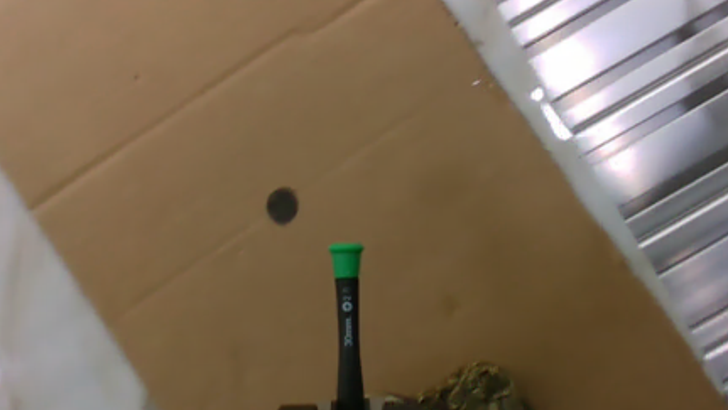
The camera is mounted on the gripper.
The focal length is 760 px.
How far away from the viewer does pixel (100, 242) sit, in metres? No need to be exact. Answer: 0.49
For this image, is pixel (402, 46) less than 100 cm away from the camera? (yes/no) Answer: yes
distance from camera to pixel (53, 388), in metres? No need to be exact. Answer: 0.49
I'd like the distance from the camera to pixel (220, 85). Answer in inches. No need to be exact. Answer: 19
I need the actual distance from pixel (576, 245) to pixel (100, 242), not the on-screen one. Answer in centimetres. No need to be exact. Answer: 30
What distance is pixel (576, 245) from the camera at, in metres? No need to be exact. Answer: 0.48
